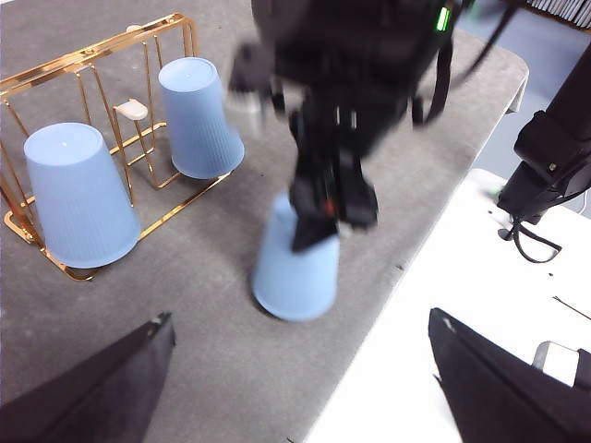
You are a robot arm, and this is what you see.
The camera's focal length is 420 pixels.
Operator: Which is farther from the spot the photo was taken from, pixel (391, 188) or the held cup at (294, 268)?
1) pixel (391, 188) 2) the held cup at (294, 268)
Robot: 1
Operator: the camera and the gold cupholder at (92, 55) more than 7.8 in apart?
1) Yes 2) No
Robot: 1
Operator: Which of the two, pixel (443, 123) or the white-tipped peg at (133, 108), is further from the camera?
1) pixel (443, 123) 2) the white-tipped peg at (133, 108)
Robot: 1
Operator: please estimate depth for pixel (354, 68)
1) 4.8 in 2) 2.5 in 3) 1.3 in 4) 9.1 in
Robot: 4
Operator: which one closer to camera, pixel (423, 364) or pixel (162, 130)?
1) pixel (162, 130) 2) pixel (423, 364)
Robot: 2
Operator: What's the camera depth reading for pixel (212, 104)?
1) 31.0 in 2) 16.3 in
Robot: 2
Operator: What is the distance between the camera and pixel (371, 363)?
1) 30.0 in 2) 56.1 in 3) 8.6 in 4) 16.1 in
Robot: 4
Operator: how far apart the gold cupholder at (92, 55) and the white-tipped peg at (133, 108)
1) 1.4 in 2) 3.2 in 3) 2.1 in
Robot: 3
